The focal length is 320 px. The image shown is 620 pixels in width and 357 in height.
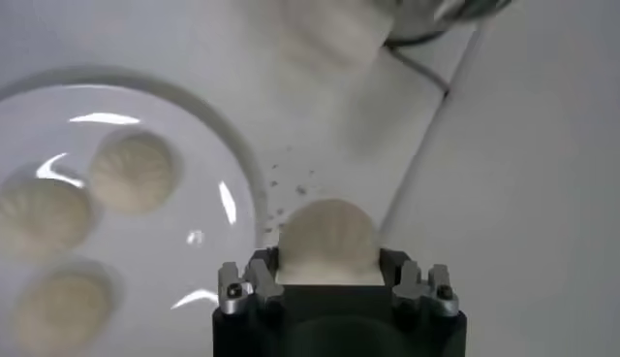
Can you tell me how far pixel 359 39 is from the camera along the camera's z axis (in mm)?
244

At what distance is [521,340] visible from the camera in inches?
17.37

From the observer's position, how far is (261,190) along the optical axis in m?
0.427

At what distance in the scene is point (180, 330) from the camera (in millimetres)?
396

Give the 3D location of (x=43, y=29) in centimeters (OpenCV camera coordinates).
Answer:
(-26.9, -15.1, 31.7)

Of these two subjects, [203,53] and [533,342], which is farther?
[533,342]

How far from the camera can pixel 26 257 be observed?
32.5cm

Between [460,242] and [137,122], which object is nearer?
[137,122]

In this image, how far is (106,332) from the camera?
36.2 centimetres

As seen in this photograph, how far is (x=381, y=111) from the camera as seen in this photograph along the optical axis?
491 millimetres

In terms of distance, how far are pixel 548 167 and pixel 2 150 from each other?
649 millimetres

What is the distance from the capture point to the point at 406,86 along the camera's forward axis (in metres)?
0.506

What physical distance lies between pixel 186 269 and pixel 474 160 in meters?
0.419

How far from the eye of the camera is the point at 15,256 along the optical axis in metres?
0.322

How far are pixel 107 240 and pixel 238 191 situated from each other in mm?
153

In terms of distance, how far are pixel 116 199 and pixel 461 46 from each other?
1.861 ft

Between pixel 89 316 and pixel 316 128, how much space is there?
34.5 cm

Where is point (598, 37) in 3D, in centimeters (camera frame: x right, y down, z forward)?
(42.0, -21.3, 47.2)

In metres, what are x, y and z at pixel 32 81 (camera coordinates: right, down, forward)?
(-0.280, -0.101, 0.318)

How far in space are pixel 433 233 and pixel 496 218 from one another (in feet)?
0.289
